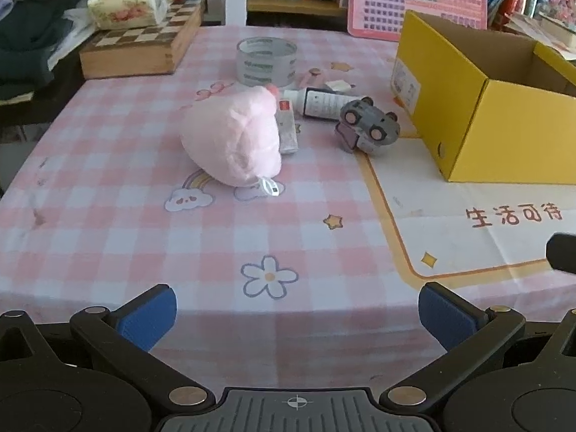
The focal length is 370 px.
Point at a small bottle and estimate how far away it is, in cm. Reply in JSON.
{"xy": [315, 100], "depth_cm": 40.2}
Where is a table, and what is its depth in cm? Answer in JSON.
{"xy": [122, 201], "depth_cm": 30.0}
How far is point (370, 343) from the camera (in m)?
0.26
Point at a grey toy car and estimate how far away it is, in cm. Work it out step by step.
Position in the image: (368, 125)
Edge pixels: (340, 111), (391, 144)
Apparent span = √((391 - 340)² + (144 - 111)²) = 61 px
Real span ≈ 6.0 cm
Distance = focal length · real span / apparent span = 370 · 6.0 / 61 = 36.4 cm
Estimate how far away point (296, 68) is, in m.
0.52
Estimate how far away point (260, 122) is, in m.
0.29
